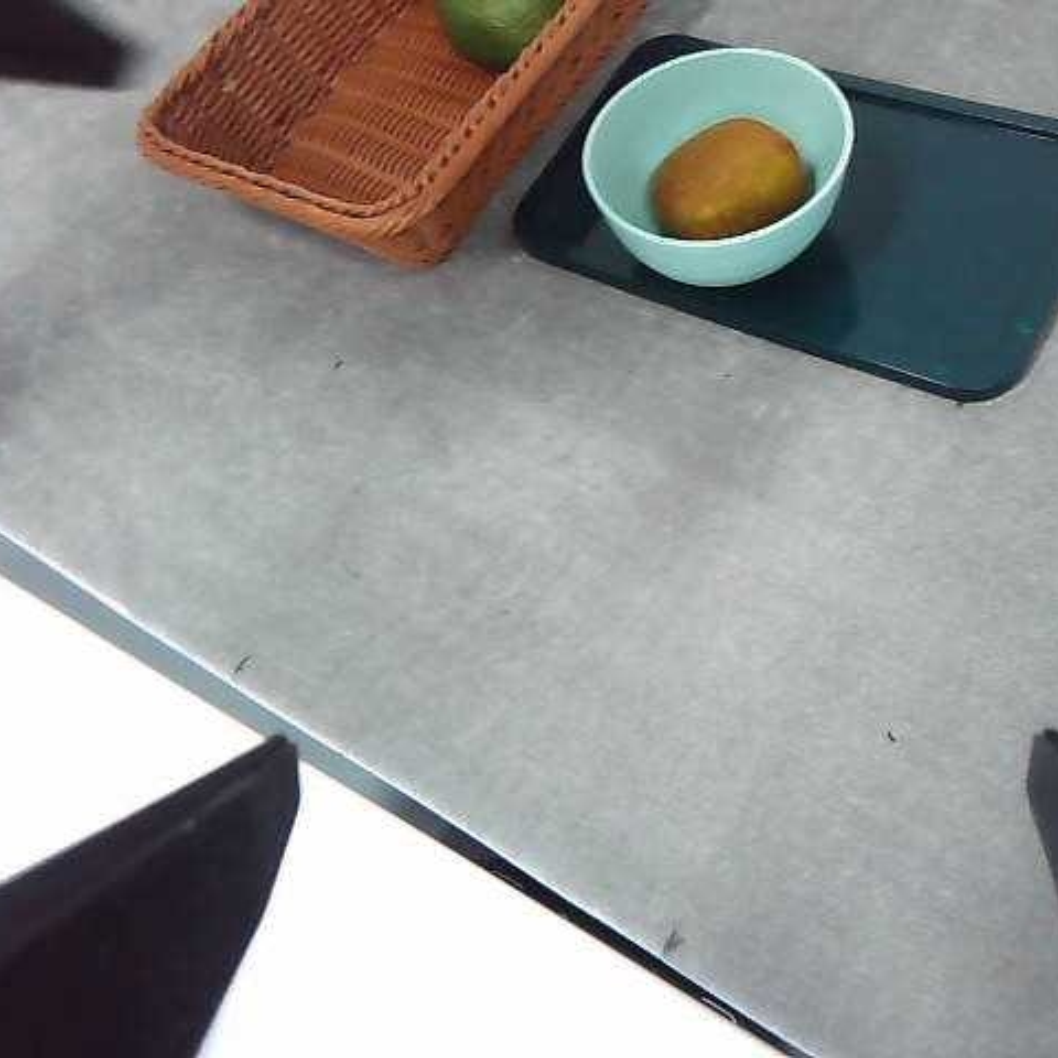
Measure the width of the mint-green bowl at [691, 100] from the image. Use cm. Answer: Approx. 12.2 centimeters.
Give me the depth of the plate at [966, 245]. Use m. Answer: Approx. 0.462 meters.
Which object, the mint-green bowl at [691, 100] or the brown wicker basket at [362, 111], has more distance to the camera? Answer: The brown wicker basket.
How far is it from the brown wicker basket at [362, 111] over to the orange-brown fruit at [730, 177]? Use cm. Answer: Approx. 25.0 centimeters.
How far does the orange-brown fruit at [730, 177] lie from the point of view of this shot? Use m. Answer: Approx. 0.446 meters.
